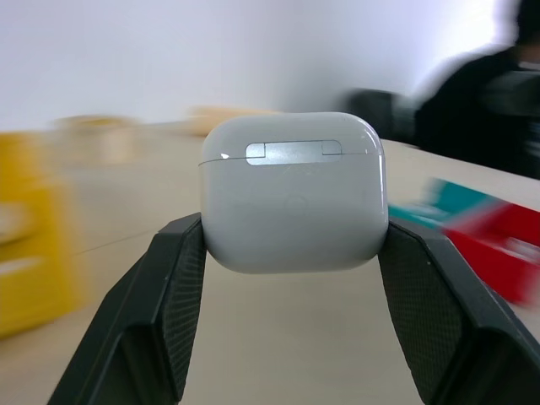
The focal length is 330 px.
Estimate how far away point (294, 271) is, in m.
0.10
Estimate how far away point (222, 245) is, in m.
0.09
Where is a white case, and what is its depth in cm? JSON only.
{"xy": [295, 187], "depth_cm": 9.0}
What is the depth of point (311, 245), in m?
0.09
